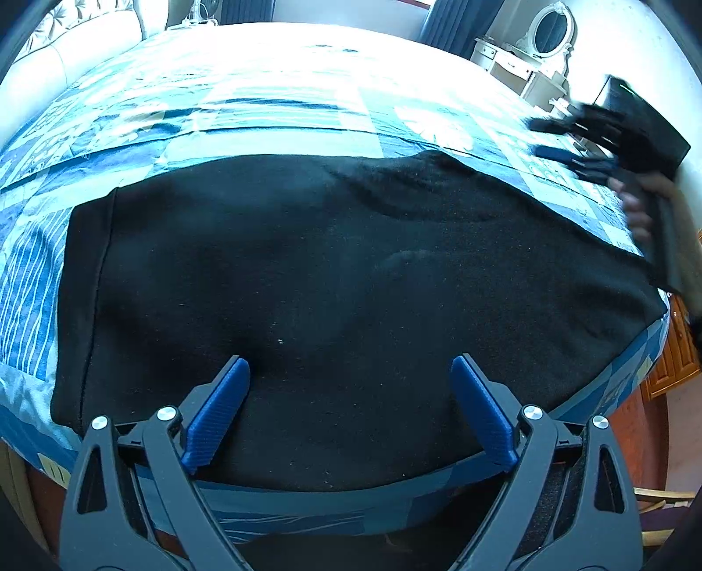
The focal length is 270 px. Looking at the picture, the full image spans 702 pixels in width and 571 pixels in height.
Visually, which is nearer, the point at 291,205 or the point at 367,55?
the point at 291,205

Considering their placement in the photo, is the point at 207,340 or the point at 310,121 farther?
the point at 310,121

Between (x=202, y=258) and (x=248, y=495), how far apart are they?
117 mm

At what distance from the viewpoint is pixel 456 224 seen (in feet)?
0.63

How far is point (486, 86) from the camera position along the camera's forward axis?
0.69m

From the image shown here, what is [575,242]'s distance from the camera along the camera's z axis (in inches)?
8.88

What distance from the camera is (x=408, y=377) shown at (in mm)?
122

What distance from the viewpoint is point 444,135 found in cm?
31.2

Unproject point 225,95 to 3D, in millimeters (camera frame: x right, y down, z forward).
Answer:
(-173, -262, 278)

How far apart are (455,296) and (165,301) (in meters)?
0.16

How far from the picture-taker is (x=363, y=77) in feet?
1.31

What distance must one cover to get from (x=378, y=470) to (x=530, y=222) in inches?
9.90

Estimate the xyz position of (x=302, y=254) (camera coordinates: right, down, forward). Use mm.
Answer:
(-26, -16, 140)

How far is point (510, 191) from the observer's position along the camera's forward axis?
0.783 ft

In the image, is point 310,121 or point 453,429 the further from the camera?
point 310,121

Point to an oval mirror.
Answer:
(549, 34)

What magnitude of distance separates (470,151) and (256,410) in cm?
37.0

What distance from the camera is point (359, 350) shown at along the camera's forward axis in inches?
4.86
